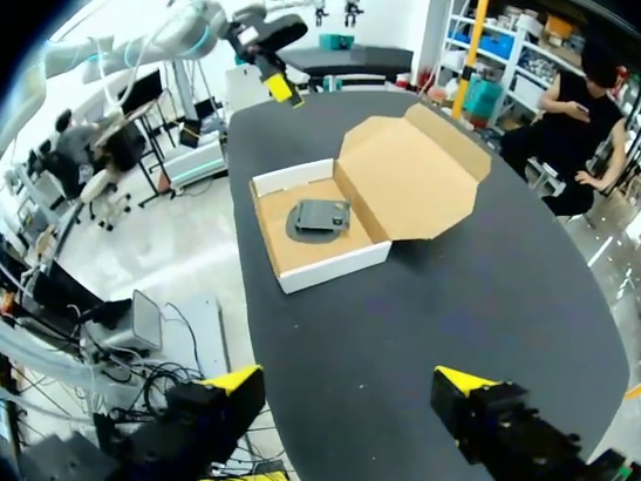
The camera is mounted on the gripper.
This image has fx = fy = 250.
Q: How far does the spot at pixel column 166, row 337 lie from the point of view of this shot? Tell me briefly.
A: Approximately 0.902 m.
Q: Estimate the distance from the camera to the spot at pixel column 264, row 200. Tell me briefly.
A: 0.407 m, roughly.
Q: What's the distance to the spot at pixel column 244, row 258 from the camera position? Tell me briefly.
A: Approximately 0.342 m.
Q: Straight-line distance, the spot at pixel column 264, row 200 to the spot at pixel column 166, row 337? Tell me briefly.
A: The distance is about 0.926 m.
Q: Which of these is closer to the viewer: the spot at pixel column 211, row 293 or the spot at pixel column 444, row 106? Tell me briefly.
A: It's the spot at pixel column 211, row 293.
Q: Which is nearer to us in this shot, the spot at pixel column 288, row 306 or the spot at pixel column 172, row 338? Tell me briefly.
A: The spot at pixel column 288, row 306, I think.
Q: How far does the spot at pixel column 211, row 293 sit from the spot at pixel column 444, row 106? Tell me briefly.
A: roughly 3.091 m
